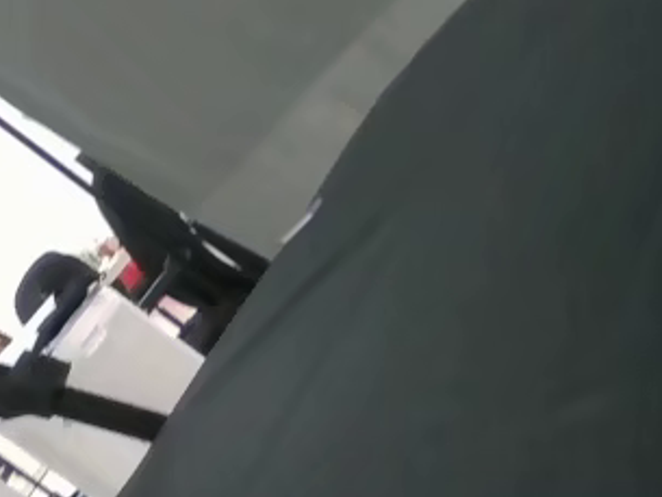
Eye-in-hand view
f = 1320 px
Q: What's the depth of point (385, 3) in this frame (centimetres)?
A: 165.4 centimetres.
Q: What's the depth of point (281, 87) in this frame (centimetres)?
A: 177.8 centimetres.
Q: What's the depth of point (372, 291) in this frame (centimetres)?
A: 49.9 centimetres.
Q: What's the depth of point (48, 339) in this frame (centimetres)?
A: 283.2 centimetres.
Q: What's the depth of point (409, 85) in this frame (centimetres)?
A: 84.3 centimetres.
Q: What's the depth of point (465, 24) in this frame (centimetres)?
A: 80.8 centimetres.
